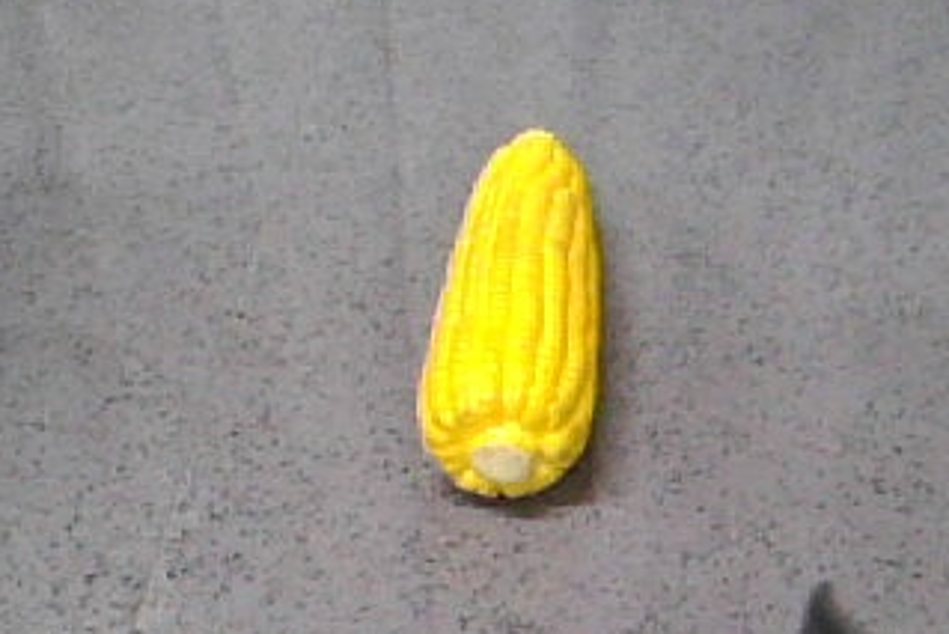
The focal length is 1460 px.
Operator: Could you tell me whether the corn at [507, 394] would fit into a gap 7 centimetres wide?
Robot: Yep.
